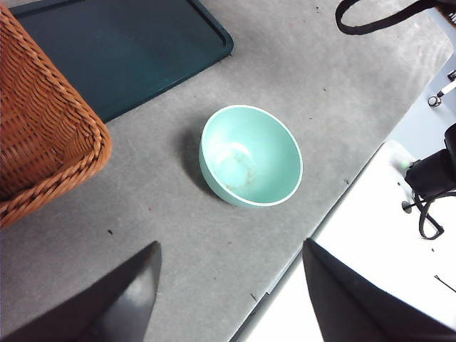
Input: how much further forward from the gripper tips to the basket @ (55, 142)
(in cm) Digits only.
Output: 18.9
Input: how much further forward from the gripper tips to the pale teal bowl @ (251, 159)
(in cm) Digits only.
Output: 27.6
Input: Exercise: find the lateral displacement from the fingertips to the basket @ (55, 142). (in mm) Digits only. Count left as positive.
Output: 167
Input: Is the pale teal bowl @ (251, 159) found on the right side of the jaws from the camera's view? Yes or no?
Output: Yes
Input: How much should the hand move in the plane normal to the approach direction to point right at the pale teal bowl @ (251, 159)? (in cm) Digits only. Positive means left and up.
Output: -2.1, -5.6
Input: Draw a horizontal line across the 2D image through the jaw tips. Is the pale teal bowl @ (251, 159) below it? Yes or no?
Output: No
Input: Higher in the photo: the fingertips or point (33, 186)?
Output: Point (33, 186)
